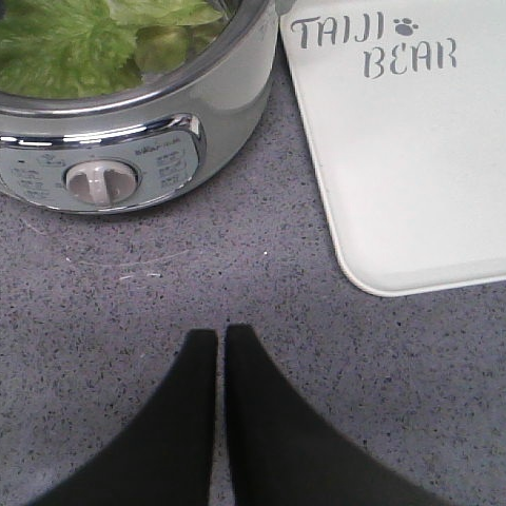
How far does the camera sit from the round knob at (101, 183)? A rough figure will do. 11 in
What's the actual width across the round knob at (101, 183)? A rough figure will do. 1 in
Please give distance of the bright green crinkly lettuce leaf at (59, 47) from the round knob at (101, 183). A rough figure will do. 5 in
